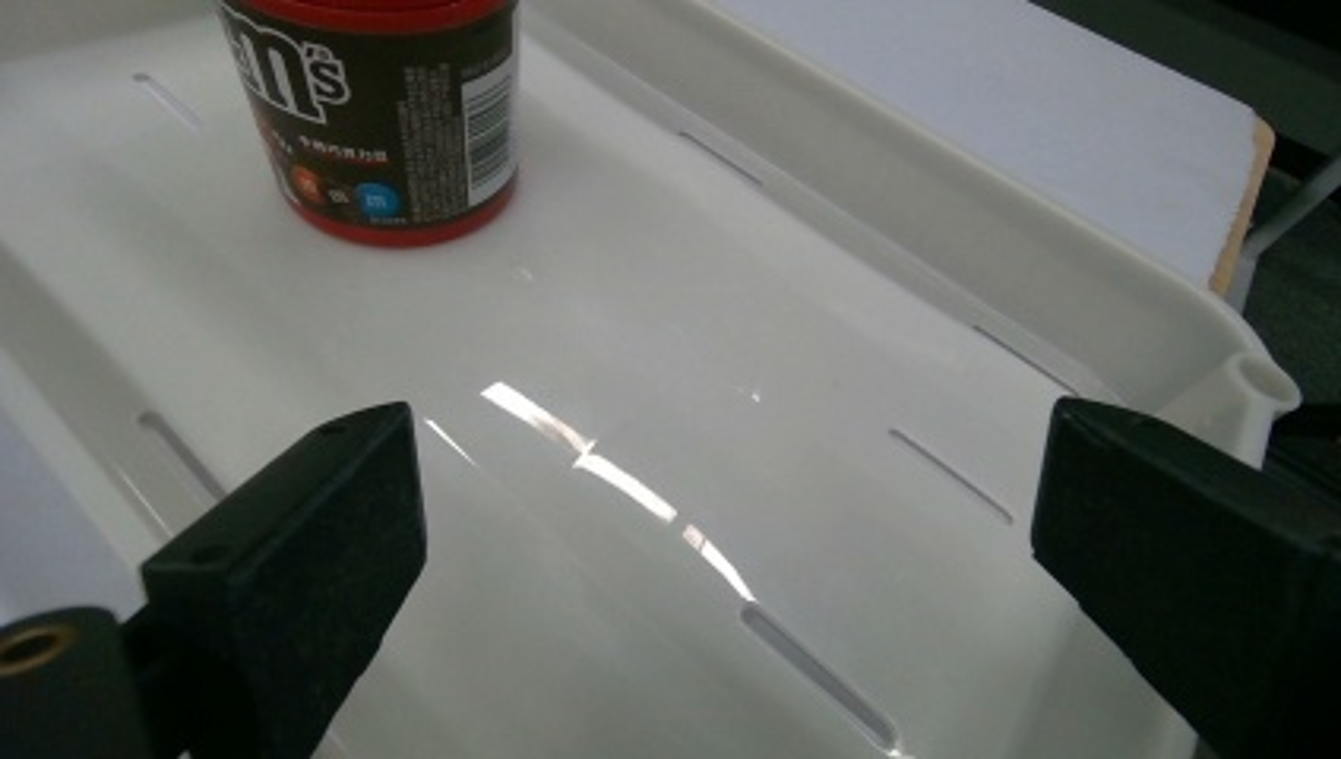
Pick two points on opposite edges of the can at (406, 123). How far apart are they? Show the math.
Real size: about 5.8 cm
Opposite edges: (257, 123), (510, 123)
Size in pixels = 510 - 257 = 253 px
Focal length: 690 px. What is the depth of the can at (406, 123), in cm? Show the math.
Depth = focal length * real size / size in pixels = 690 * 5.8 / 253 = 15.8 cm
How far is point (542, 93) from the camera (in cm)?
23.9
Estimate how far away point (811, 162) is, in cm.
23.0
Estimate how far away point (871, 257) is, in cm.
22.1
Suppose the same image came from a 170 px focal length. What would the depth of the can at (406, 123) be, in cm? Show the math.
Depth = focal length * real size / size in pixels = 170 * 5.8 / 253 = 3.9 cm
